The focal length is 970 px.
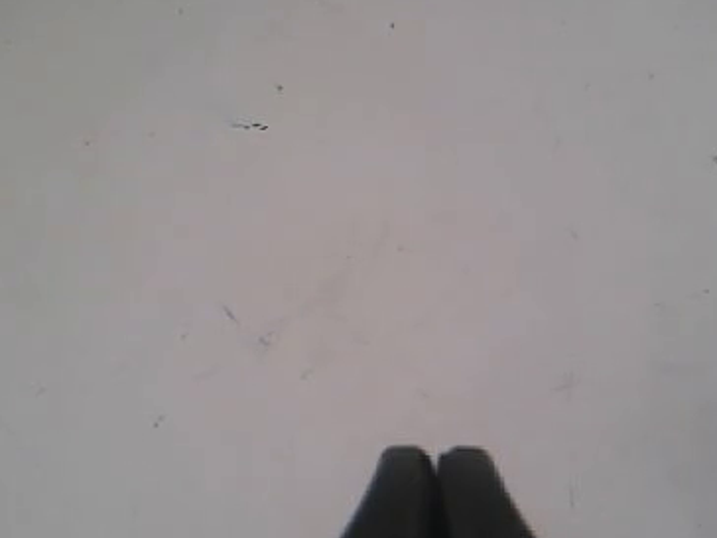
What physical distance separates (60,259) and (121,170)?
0.035 metres

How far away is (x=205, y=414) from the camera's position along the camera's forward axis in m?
0.264

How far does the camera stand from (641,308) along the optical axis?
226 millimetres

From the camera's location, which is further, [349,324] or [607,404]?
[349,324]

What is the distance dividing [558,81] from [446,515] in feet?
0.639

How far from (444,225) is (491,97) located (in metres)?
0.043

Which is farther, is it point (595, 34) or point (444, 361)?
point (595, 34)

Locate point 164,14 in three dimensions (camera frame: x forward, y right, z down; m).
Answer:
(0.363, -0.071, -0.094)

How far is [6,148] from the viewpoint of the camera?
14.18 inches

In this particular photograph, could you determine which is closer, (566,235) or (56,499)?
(566,235)

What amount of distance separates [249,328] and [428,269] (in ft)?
0.177

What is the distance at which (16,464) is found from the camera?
0.283 meters

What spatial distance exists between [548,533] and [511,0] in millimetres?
163

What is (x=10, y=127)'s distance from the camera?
36.6cm

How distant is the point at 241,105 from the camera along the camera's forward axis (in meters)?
0.320

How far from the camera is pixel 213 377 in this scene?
26.9cm

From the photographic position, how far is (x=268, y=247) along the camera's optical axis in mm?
284

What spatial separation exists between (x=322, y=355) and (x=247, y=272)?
40 millimetres

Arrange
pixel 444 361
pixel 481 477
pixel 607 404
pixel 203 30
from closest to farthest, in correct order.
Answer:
pixel 481 477 → pixel 607 404 → pixel 444 361 → pixel 203 30

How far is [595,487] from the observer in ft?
0.689

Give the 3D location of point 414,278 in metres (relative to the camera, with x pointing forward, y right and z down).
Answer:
(0.257, 0.015, 0.003)

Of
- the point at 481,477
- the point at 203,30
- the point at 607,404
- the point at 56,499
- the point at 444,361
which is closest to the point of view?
the point at 481,477

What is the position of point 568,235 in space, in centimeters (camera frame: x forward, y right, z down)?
(24.4, 5.3, -0.9)
